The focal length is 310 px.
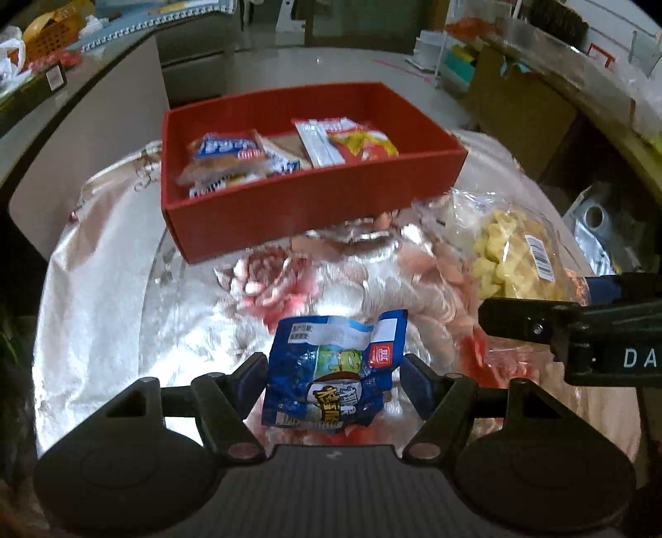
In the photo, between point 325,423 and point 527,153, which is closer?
point 325,423

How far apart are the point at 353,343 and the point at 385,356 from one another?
0.059 feet

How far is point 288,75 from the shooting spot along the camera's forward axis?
3.575 ft

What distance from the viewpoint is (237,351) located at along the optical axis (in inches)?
8.45

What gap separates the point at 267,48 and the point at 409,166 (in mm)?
1717

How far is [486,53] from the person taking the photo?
0.620 meters

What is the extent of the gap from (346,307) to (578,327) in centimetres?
17.7

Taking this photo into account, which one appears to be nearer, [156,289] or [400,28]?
[156,289]

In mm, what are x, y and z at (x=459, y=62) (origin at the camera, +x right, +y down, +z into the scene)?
(504, -897, 909)

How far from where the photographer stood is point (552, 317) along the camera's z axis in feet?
0.324

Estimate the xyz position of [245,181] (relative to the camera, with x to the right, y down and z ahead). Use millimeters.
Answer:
(-77, -93, 252)

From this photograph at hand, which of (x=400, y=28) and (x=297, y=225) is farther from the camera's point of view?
(x=400, y=28)

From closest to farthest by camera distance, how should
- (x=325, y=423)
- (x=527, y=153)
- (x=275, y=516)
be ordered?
(x=275, y=516) < (x=325, y=423) < (x=527, y=153)

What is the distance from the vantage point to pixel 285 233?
0.265 meters

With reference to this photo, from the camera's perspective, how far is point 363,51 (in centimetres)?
138.1

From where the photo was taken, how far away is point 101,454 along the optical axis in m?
0.046

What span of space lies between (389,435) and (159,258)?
0.242m

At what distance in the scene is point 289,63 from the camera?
1180 mm

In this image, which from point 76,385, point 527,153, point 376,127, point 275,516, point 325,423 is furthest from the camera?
point 527,153

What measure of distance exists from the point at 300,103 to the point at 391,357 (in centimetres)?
33.2

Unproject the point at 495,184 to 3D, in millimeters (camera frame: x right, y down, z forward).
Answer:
(217, -137, 353)

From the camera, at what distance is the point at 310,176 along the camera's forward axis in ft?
0.728

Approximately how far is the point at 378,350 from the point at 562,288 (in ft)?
0.369
